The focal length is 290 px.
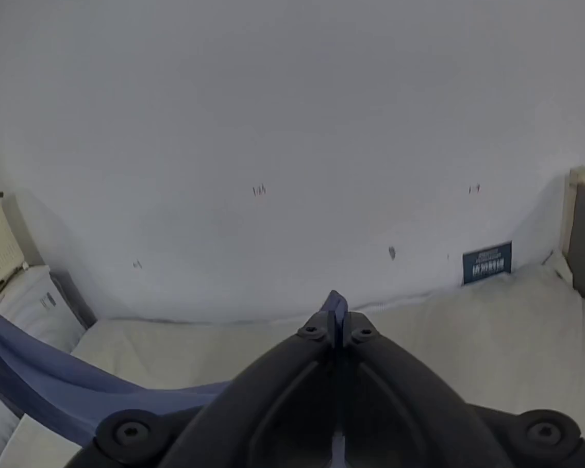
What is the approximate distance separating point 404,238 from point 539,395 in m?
0.575

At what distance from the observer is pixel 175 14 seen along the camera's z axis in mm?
633

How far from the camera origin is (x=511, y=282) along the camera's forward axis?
74.7cm

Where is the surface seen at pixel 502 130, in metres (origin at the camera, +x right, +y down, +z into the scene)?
(0.575, -0.272, 0.628)

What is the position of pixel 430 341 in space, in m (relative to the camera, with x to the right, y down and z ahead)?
(0.360, 0.306, 0.712)

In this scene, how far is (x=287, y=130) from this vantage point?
744 mm

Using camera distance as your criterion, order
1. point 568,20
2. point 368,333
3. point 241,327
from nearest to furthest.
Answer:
point 368,333 → point 568,20 → point 241,327

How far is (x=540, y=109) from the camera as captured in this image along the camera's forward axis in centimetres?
57.0

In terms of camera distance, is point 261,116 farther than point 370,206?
No

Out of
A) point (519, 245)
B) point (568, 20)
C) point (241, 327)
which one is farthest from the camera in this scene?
point (241, 327)

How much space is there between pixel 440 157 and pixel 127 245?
1134 millimetres

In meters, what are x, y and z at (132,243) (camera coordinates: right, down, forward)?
(-0.619, 0.055, 1.040)

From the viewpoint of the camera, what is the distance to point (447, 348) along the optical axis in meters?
0.667

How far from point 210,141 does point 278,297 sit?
55.5cm

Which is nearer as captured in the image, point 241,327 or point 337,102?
point 337,102

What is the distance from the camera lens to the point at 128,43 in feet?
2.260

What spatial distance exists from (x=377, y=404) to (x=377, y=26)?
30.33 inches

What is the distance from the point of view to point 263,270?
3.182ft

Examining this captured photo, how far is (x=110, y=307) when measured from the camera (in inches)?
50.86

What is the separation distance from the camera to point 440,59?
58.1 cm

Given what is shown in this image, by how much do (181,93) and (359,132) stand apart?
1.699ft

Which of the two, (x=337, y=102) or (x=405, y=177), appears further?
(x=405, y=177)

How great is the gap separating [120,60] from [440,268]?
48.00 inches
